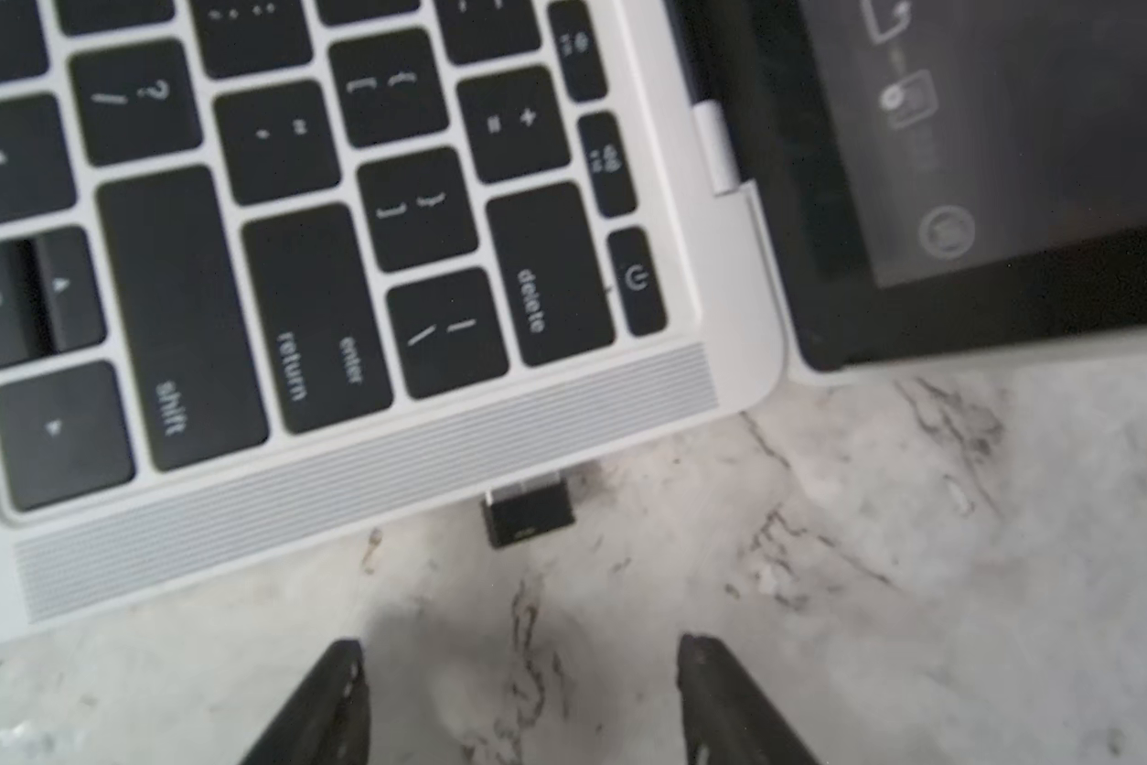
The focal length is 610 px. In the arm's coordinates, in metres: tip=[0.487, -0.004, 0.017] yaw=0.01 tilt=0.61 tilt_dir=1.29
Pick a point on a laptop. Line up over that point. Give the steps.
Laptop: pixel (247, 165)
Going straight down, the gripper lands at: (505, 660)
Gap right in the picture ~ -0.042 m
Gap up in the picture ~ 0.073 m
Picture right, in the arm's axes = (cos(yaw), sin(yaw)) = (cos(0.01), sin(0.01)) = (1.000, 0.010)
Picture up, in the arm's axes = (-sin(yaw), cos(yaw)) = (-0.010, 1.000)
Move = gap right * picture right + gap up * picture up = -0.042 * (1.000, 0.010) + 0.073 * (-0.010, 1.000) = (-0.043, 0.073) m
Goal = tip + move = (0.487, -0.004) + (-0.043, 0.073) = (0.444, 0.069) m
Length of the move = sqrt((-0.043)**2 + 0.073**2) = 0.085 m
Already lined up (within 0.02 m)? 0.085 >= 0.02, so no
